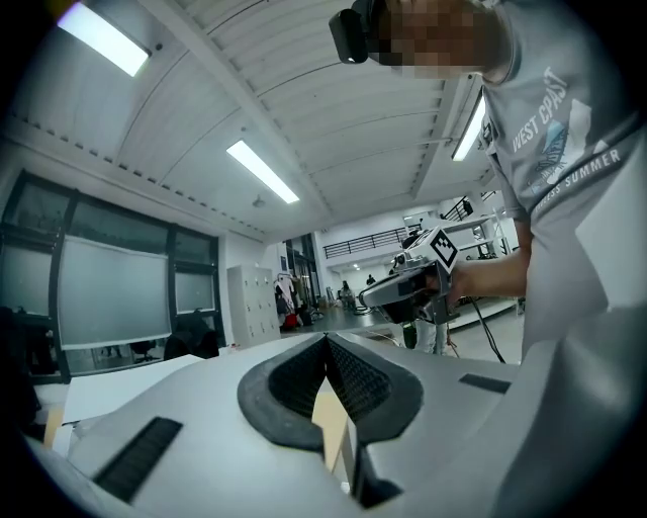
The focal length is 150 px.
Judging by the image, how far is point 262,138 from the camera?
1.406 meters

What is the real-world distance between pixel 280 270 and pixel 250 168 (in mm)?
3398

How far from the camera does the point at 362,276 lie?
508.4 cm

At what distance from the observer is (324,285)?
4939mm

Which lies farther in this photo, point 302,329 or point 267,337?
point 302,329

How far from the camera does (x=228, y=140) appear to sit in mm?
1298

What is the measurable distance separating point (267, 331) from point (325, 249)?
3172 millimetres

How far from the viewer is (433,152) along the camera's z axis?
1681mm

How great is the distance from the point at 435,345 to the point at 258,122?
2742mm

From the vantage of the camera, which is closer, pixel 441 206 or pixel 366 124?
pixel 366 124

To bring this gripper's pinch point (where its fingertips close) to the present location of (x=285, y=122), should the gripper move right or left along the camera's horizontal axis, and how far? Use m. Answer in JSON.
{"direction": "left", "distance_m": 0.422}

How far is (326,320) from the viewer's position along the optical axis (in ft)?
14.400

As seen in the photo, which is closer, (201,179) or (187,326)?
(187,326)

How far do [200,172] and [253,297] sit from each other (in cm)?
219.2

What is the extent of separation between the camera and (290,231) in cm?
376.1

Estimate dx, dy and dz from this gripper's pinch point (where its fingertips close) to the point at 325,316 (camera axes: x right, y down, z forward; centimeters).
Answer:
(1.3, 184.6, 483.4)

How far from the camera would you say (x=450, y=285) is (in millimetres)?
207

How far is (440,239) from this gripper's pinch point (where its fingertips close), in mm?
237

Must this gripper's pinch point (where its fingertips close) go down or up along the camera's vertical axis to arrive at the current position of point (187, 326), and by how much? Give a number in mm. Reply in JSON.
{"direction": "down", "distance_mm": 460}

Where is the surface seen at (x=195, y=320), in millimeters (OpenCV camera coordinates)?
(-1112, 525, 1042)

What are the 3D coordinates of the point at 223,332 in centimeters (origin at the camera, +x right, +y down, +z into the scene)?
(-192.1, 139.6, 246.3)

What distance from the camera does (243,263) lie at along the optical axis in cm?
311.1

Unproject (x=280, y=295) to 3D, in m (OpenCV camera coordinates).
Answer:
(-1.142, 0.950, 3.848)

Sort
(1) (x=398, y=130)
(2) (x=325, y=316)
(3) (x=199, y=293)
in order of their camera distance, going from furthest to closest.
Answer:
(2) (x=325, y=316)
(3) (x=199, y=293)
(1) (x=398, y=130)

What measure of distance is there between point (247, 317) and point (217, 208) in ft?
6.766

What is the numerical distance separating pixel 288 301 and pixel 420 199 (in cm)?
403.6

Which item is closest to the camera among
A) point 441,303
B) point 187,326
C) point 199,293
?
point 441,303
